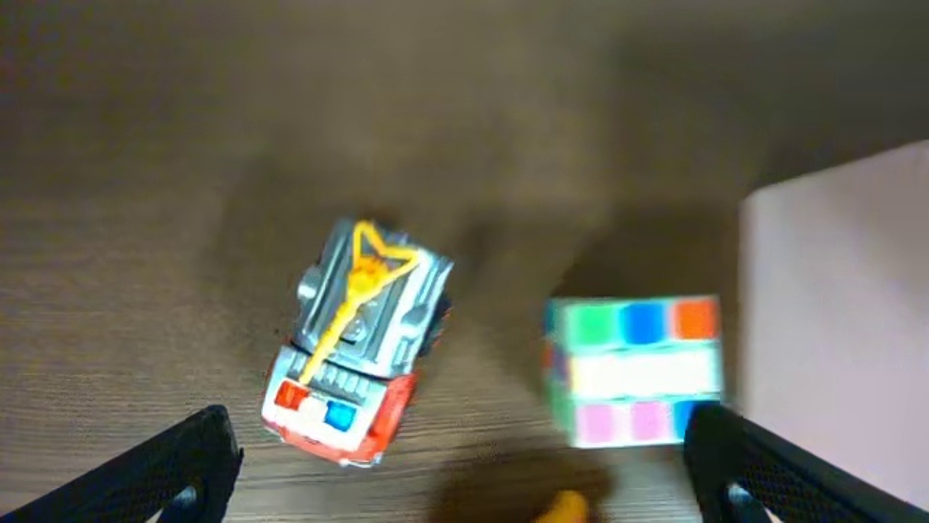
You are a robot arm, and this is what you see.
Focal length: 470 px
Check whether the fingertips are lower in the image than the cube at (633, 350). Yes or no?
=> yes
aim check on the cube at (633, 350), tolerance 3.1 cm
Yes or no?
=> no
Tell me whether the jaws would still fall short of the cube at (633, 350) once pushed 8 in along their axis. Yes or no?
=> no
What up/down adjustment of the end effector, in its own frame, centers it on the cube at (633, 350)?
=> down 4.0 cm
